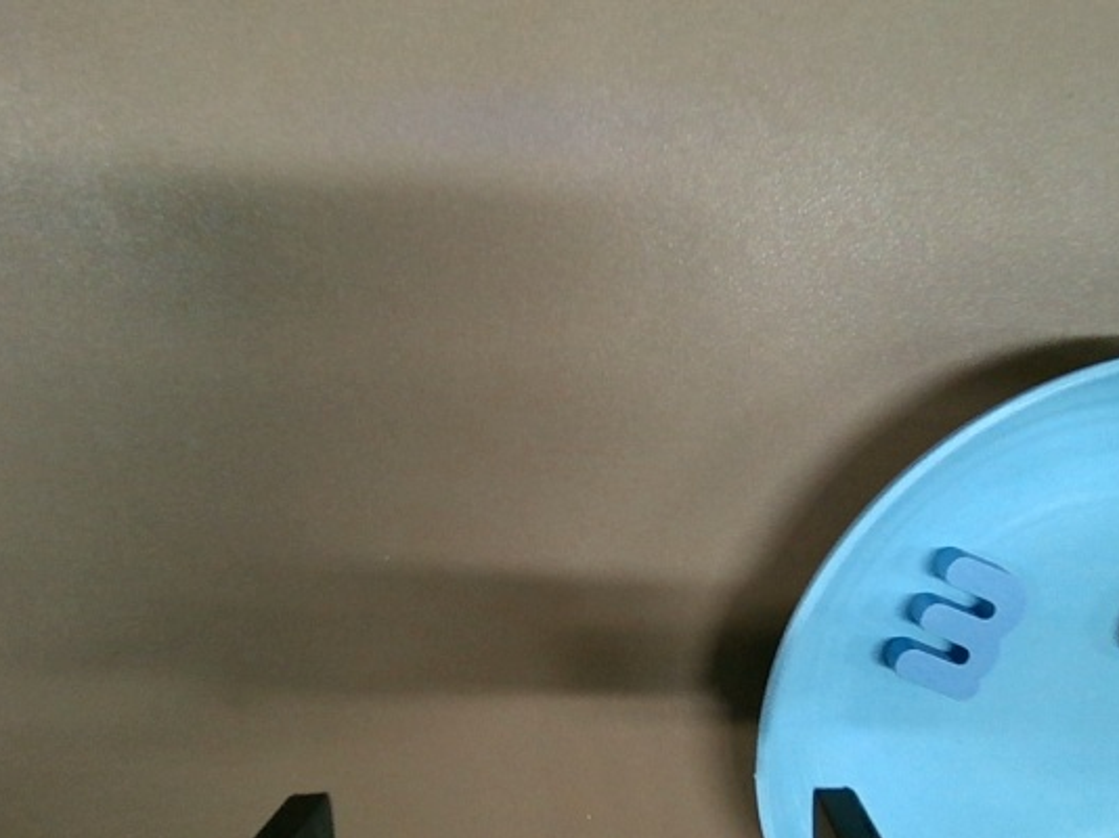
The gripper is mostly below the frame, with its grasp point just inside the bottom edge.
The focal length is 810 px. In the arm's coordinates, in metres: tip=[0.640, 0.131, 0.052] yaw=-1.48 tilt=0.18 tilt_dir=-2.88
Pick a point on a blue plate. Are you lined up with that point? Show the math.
Blue plate: at (1092, 786)
Where the gripper would land: (579, 671)
Gap right in the picture ≈ 0.146 m
Gap up in the picture ≈ -0.042 m
Picture right, in the arm's axes = (cos(yaw), sin(yaw)) = (cos(-1.48), sin(-1.48)) = (0.091, -0.996)
Picture up, in the arm's axes = (-sin(yaw), cos(yaw)) = (0.996, 0.091)
Move = gap right × picture right + gap up × picture up = 0.146 × (0.091, -0.996) + (-0.042) × (0.996, 0.091) = (-0.029, -0.149) m
Goal = tip + move = (0.640, 0.131) + (-0.029, -0.149) = (0.611, -0.018) m
Length of the move = √((-0.029)² + (-0.149)²) = 0.152 m
Lined up (within 0.02 m)? 0.152 ≥ 0.02, so no
